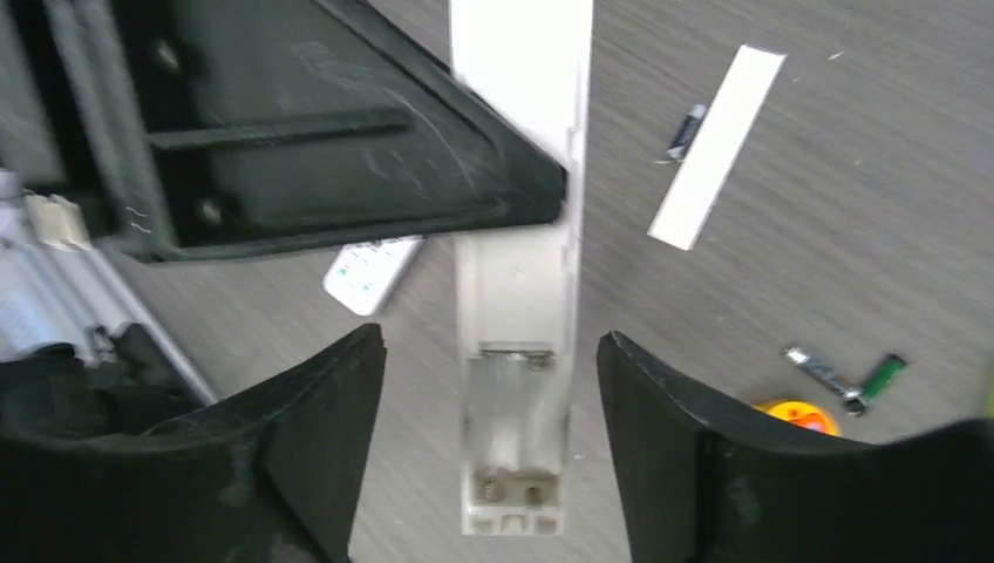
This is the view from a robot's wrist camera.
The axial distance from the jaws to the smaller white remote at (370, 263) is 0.175 m.
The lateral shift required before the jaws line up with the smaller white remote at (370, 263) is 0.096 m to the left.
